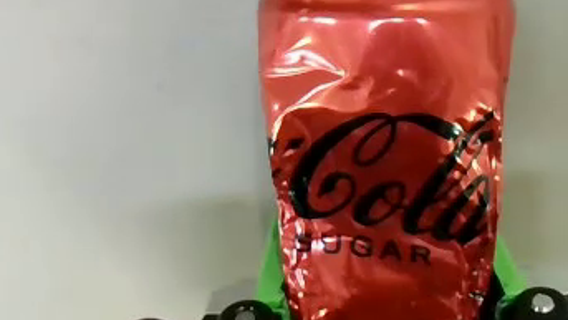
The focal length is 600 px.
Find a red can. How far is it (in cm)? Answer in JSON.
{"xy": [385, 55], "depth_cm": 10.0}
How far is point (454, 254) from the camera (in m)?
0.110
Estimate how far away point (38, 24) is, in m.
0.141
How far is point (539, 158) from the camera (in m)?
0.151
